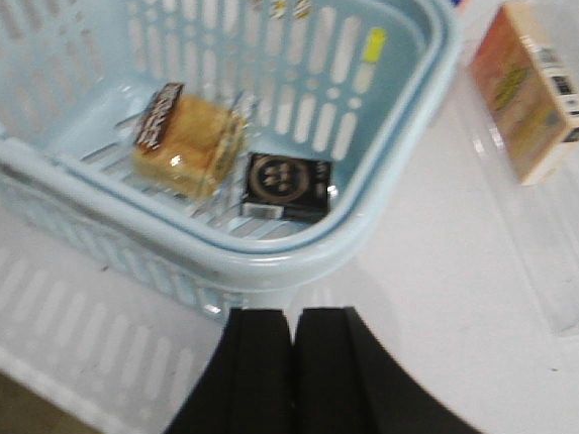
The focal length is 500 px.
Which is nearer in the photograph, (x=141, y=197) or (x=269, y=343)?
(x=269, y=343)

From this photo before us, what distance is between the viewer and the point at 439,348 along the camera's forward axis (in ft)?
1.274

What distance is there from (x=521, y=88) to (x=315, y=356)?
436 mm

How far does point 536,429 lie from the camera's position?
363mm

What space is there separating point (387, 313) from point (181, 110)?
9.23 inches

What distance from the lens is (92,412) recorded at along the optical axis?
346 millimetres

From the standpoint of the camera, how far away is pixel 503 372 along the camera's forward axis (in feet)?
1.256

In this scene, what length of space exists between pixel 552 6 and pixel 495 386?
35.1 centimetres

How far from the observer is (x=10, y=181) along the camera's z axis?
0.792 ft

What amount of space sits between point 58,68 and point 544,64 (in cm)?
41.2

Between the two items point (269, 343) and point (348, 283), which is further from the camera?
point (348, 283)

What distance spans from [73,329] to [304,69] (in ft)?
0.864

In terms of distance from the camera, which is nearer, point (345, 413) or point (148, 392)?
point (345, 413)

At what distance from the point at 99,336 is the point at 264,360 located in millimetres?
318

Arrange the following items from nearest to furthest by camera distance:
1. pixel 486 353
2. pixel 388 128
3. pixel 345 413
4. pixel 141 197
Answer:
pixel 345 413, pixel 141 197, pixel 388 128, pixel 486 353

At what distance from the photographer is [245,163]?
0.422 m

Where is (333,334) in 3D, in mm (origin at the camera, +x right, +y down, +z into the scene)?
(9, 24, 103)

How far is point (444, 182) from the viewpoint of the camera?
473mm

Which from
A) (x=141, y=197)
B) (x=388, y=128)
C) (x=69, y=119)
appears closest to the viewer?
(x=141, y=197)

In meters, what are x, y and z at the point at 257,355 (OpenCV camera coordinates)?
(-0.006, 0.026, 0.095)

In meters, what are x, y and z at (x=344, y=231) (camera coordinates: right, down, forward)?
(0.024, 0.006, 0.215)

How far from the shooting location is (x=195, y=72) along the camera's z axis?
1.450 ft

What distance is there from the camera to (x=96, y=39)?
436 mm
